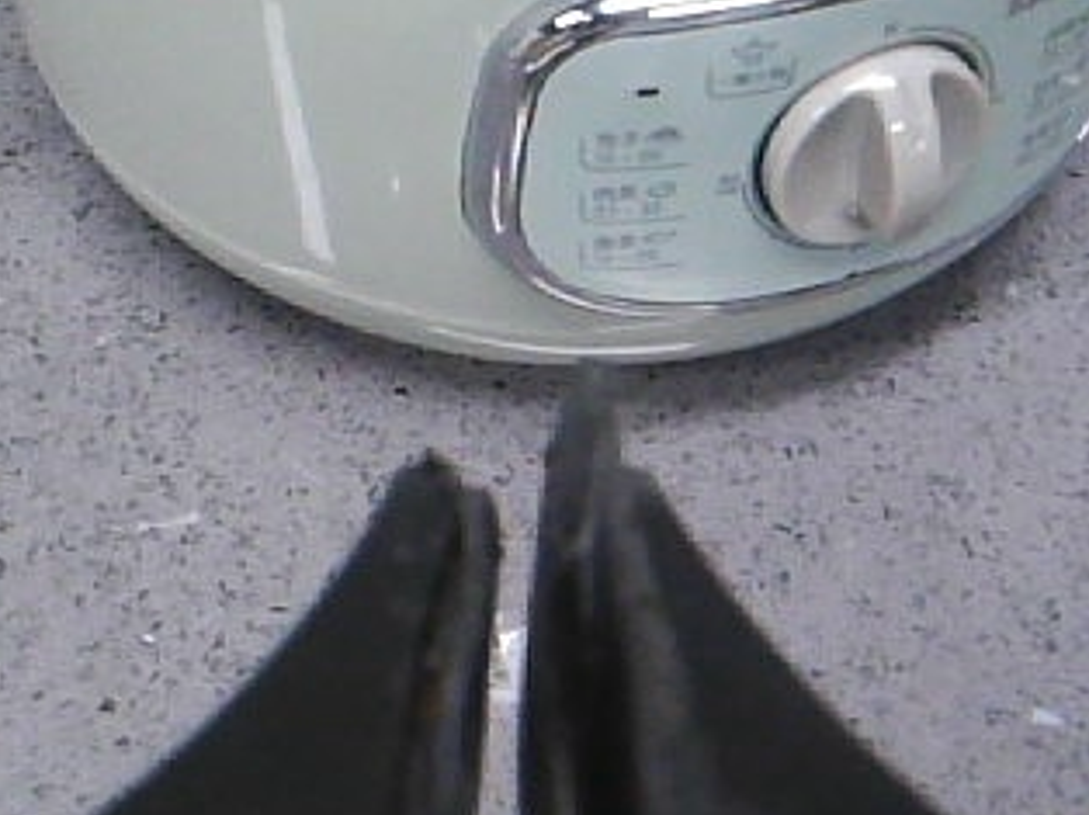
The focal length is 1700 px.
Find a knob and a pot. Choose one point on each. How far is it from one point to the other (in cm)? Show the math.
Knob: pixel (865, 154), depth ≈ 26.5 cm
Pot: pixel (487, 84), depth ≈ 25.6 cm
Offset in the image plane ≈ 5.9 cm
Depth offset = 26.5 - 25.6 = 0.9 cm
Total distance = sqrt(offset in the image plane^2 + depth offset^2) = sqrt(5.9^2 + 0.9^2) = 6.0 cm
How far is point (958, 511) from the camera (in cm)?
32.0
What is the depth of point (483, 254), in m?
0.286
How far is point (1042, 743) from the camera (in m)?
0.291
